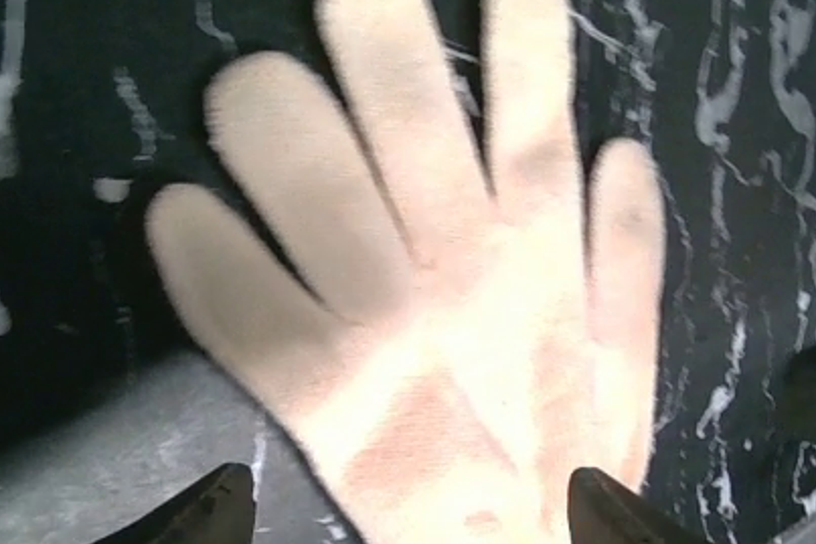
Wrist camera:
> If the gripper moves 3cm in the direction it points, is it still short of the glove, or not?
yep
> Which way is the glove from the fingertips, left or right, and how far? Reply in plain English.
That's 1.0cm right.
